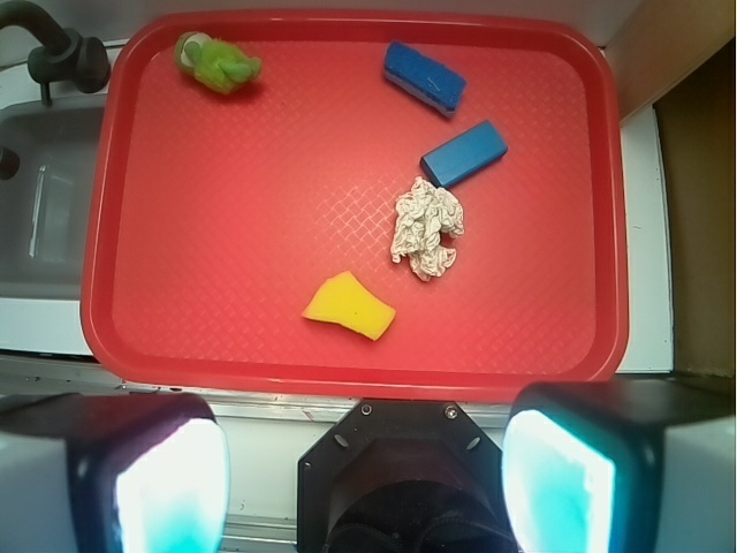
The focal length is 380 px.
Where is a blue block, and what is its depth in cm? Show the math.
Position in the image: (463, 153)
Endpoints: (428, 177), (500, 133)
Span in pixels = sqrt((500 - 428)^2 + (177 - 133)^2) = 84 px
Real span ≈ 6.7 cm
Depth = focal length * real span / span in pixels = 380 * 6.7 / 84 = 30.3 cm
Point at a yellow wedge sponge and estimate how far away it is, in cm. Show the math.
Position in the image: (348, 304)
Endpoints: (319, 289), (384, 333)
Span in pixels = sqrt((384 - 319)^2 + (333 - 289)^2) = 78 px
Real span ≈ 5.5 cm
Depth = focal length * real span / span in pixels = 380 * 5.5 / 78 = 26.8 cm
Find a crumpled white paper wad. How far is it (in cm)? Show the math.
Position in the image: (426, 226)
Endpoints: (409, 262), (446, 190)
Span in pixels = sqrt((446 - 409)^2 + (262 - 190)^2) = 81 px
Real span ≈ 5.7 cm
Depth = focal length * real span / span in pixels = 380 * 5.7 / 81 = 26.7 cm
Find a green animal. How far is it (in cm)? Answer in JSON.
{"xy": [215, 63], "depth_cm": 28.2}
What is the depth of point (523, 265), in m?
0.292
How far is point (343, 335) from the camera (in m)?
0.290
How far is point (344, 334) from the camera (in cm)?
29.0
